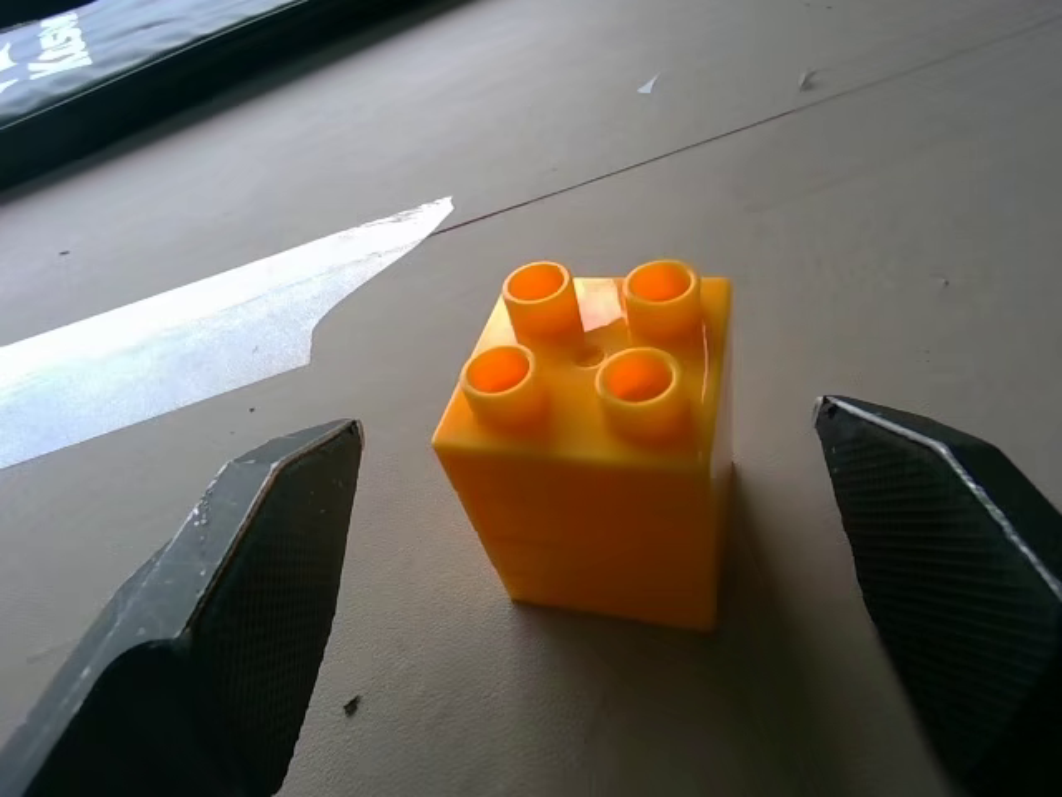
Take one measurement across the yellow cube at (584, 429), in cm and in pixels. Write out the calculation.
Actual size: about 5.3 cm
Edges: (567, 608), (600, 278)
Size in pixels = sqrt((600 - 567)^2 + (608 - 278)^2) = 332 px
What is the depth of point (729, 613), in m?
0.099
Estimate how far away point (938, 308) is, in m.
0.132
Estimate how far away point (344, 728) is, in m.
0.100
